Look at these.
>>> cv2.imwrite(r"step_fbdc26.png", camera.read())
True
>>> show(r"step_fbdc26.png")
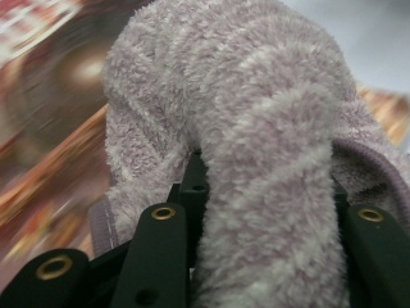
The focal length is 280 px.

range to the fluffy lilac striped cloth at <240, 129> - 69 mm
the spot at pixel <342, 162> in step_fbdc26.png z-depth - 88 mm
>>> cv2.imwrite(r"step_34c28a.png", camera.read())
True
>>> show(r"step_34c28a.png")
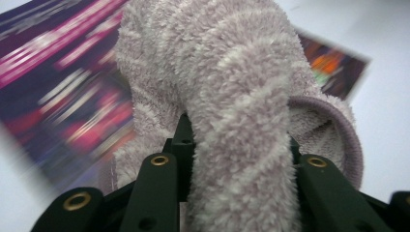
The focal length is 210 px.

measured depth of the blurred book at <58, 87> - 141 mm
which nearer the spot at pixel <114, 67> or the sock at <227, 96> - The sock at <227, 96>
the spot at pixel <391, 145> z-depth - 120 mm
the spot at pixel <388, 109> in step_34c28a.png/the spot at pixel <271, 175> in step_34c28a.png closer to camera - The spot at pixel <271, 175> in step_34c28a.png
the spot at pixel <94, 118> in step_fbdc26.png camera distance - 145 mm
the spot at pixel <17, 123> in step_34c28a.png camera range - 128 mm
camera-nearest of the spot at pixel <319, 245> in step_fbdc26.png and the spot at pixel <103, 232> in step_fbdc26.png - The spot at pixel <319, 245> in step_fbdc26.png
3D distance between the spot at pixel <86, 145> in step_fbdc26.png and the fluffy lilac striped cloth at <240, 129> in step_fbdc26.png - 95 mm
